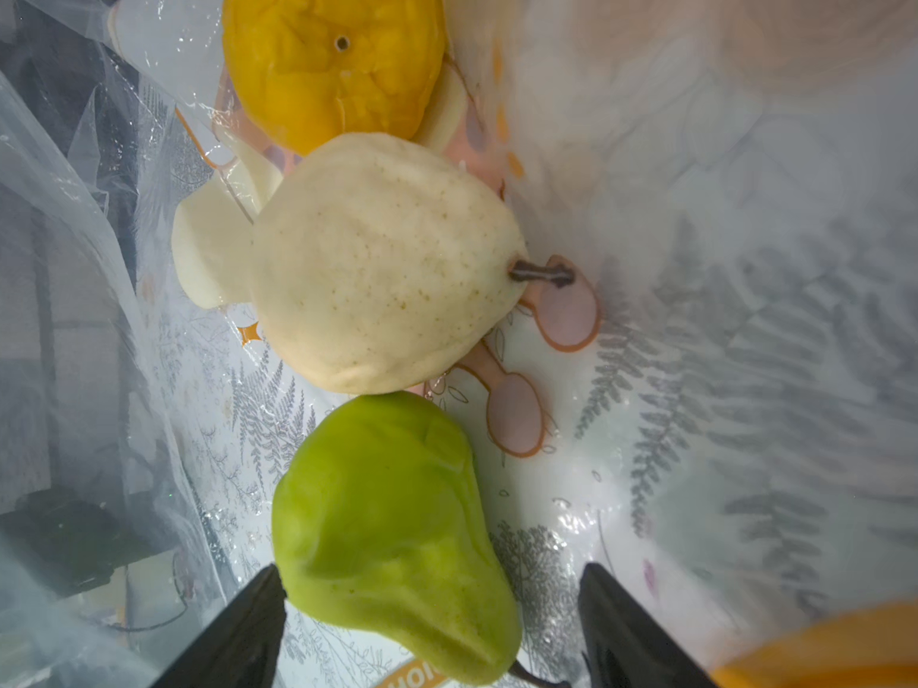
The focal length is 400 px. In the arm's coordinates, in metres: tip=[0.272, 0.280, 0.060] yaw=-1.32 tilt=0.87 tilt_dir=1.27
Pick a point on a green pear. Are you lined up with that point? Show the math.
Green pear: pixel (387, 537)
Where the gripper would land if lowered vertically: (537, 520)
Gap right in the image ~ -0.015 m
Gap up in the image ~ 0.006 m (measured parallel to the ground, though from here the point appears below the landing spot)
Image right, in the arm's axes = (cos(yaw), sin(yaw)) = (cos(-1.32), sin(-1.32)) = (0.248, -0.969)
Image up, in the arm's axes = (-sin(yaw), cos(yaw)) = (0.969, 0.248)
Move = gap right * image right + gap up * image up = -0.015 * (0.248, -0.969) + 0.006 * (0.969, 0.248) = (0.002, 0.016) m
Target = tip + move = (0.272, 0.280) + (0.002, 0.016) = (0.274, 0.296) m
Distance to move = sqrt(0.002**2 + 0.016**2) = 0.016 m
Lined up (within 0.02 m)? 0.016 < 0.02, so yes
